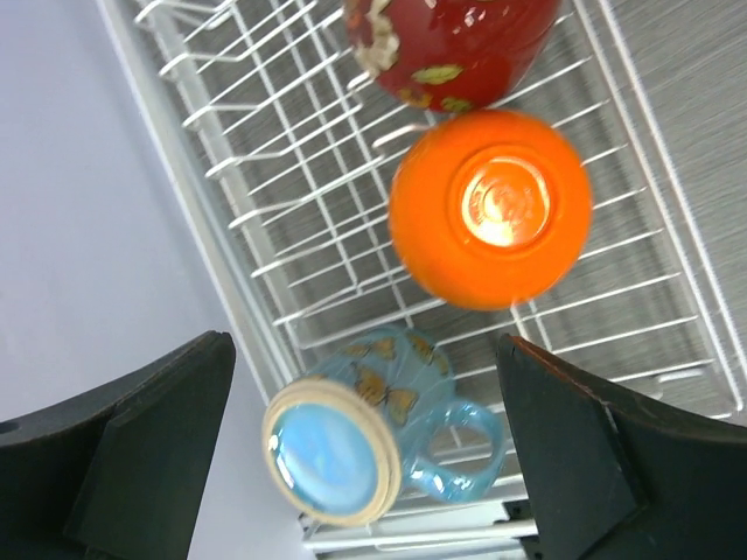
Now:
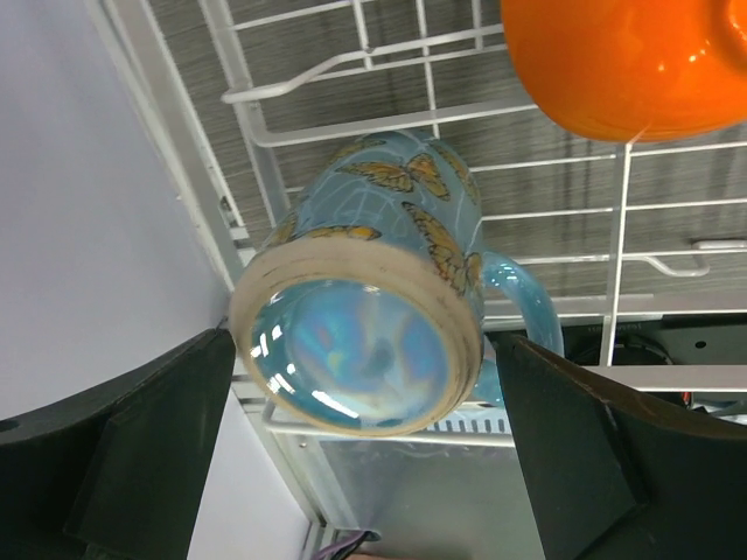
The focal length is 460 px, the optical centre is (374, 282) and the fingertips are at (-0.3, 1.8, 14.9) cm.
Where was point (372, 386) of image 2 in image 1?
[331, 484]
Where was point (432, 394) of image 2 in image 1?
[368, 494]
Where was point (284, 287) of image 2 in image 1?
[283, 410]
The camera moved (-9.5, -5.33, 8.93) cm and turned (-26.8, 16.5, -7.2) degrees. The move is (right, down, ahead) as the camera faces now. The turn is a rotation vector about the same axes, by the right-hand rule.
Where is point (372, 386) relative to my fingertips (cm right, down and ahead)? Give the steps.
Match in image 1: (331, 484)
Lens distortion: small
Without the rotation = (331, 484) rotated by (26.8, -16.5, 7.2) degrees = (186, 247)
Parallax in x = 186 - 372 = -186 px
Pixels from centre = 186 - 374 = -188 px
Depth = (focal length × move right - pixels from centre × move ahead) / parallax = (460 × (-9.5) - (-188) × 8.93) / (-186) = (-4370 - (-1678.84)) / (-186) = -2691.16 / (-186) = 14.5 cm
Right of the camera = (x - centre x) × depth / focal length = (372 - 374) × 14.5 / 460 = -0.1 cm
Down from the camera = (y - centre y) × depth / focal length = (386 - 282) × 14.5 / 460 = 3.3 cm
Offset = (right, down, depth) - fingertips = (-0.1, 3.3, 14.5) - (-0.3, 1.8, 14.9) = (0.2, 1.5, -0.4) cm
If I closed now, would that point be between the fingertips? yes
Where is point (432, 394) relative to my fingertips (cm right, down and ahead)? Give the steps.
Match in image 1: (368, 494)
Lens distortion: small
Without the rotation = (368, 494) rotated by (26.8, -16.5, 7.2) degrees = (224, 258)
Parallax in x = 224 - 432 = -208 px
Pixels from centre = 224 - 374 = -150 px
Depth = (focal length × move right - pixels from centre × move ahead) / parallax = (460 × (-9.5) - (-150) × 8.93) / (-208) = (-4370 - (-1339.5)) / (-208) = -3030.5 / (-208) = 14.6 cm
Right of the camera = (x - centre x) × depth / focal length = (432 - 374) × 14.6 / 460 = 1.8 cm
Down from the camera = (y - centre y) × depth / focal length = (394 - 282) × 14.6 / 460 = 3.6 cm
Offset = (right, down, depth) - fingertips = (1.8, 3.6, 14.6) - (-0.3, 1.8, 14.9) = (2.1, 1.8, -0.3) cm
If I closed now, would that point be between the fingertips? maybe
